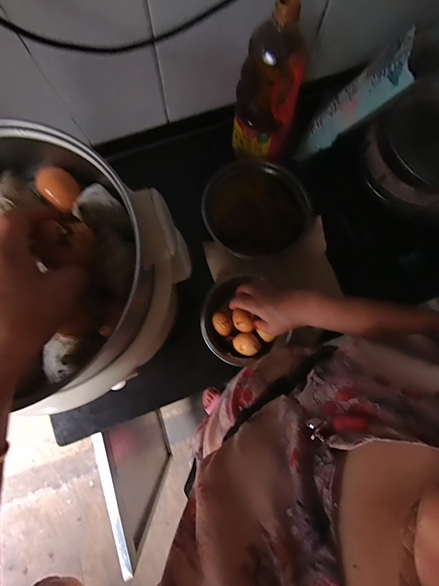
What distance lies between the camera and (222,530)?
21.5 cm

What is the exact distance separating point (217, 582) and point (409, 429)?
0.17 m

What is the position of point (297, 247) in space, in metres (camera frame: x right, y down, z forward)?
(0.164, -0.095, 0.601)

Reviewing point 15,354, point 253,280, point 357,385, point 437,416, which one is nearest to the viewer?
point 15,354

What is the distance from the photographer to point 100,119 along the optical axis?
0.55 metres

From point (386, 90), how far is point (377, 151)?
0.419ft

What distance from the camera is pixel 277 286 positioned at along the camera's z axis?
545mm

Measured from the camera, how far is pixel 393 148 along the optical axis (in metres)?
0.53

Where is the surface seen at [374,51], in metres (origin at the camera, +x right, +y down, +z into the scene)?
(0.259, -0.403, 0.478)

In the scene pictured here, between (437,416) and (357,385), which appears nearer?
(437,416)

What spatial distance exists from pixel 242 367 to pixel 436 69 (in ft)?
2.13

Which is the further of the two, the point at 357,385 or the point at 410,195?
the point at 410,195

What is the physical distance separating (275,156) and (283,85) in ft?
0.41

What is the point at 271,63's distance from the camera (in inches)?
16.91

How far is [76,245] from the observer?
248 mm

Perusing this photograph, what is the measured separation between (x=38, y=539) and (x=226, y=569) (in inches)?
57.77

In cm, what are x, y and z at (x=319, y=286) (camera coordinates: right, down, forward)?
(21.0, -1.5, 60.4)

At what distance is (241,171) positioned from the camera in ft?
1.95

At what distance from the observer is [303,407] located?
0.29 m

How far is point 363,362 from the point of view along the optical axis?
300 mm

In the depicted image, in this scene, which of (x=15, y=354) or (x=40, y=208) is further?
(x=40, y=208)

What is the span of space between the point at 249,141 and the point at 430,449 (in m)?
0.54

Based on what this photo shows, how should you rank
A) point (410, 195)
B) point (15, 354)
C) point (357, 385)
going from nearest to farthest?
point (15, 354)
point (357, 385)
point (410, 195)
